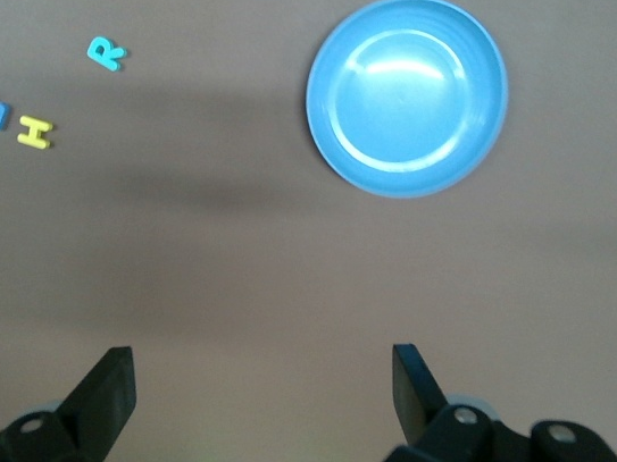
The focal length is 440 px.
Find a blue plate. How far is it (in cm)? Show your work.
Location: (408, 87)
Opposite edges: (307, 97), (506, 97)
Size in pixels = 506 − 307 = 199 px
True size ≈ 19.7 cm
Depth = focal length × true size ÷ size in pixels = 440 × 19.7 ÷ 199 = 43.6 cm
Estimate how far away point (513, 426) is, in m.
0.562
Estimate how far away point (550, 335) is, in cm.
52.4
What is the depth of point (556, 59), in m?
0.439
